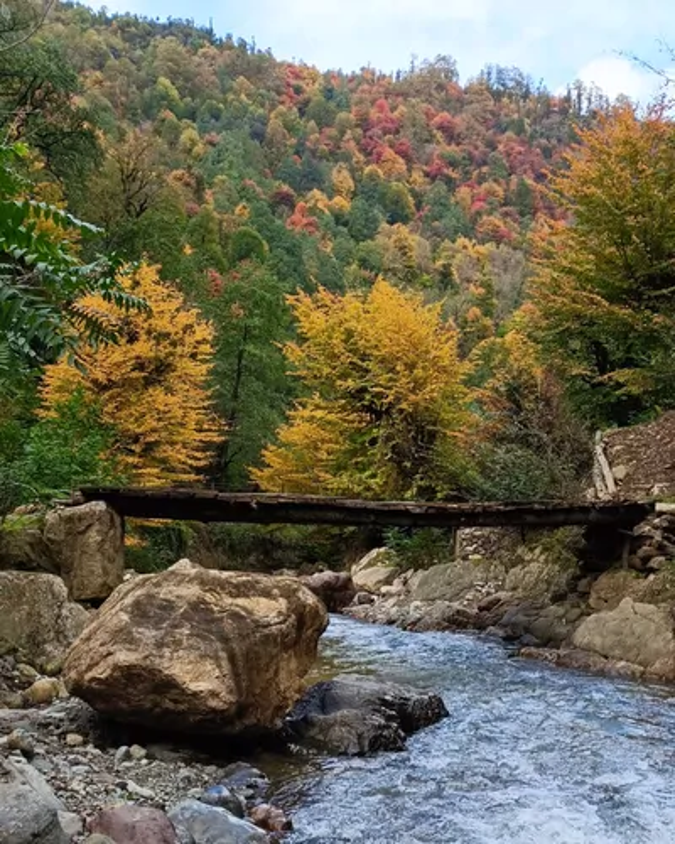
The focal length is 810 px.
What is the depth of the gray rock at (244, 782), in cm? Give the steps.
Edge pixels: (222, 769), (266, 791)
Physical size ≈ 37.3 cm
Apparent size = sqrt((266 - 222)^2 + (791 - 769)^2) = 49 px
Depth = focal length * physical size / apparent size = 810 * 37.3 / 49 = 616.6 cm
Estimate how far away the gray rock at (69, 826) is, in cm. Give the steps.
Edge pixels: (72, 812), (72, 839)
Physical size ≈ 14.7 cm
Apparent size = 839 - 812 = 27 px
Depth = focal length * physical size / apparent size = 810 * 14.7 / 27 = 441.0 cm
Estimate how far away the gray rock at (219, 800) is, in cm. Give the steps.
Edge pixels: (200, 795), (245, 814)
Physical size ≈ 33.0 cm
Apparent size = sqrt((245 - 200)^2 + (814 - 795)^2) = 49 px
Depth = focal length * physical size / apparent size = 810 * 33.0 / 49 = 545.5 cm
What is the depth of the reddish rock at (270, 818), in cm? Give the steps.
Edge pixels: (251, 808), (292, 829)
Physical size ≈ 30.2 cm
Apparent size = sqrt((292 - 251)^2 + (829 - 808)^2) = 46 px
Depth = focal length * physical size / apparent size = 810 * 30.2 / 46 = 531.8 cm
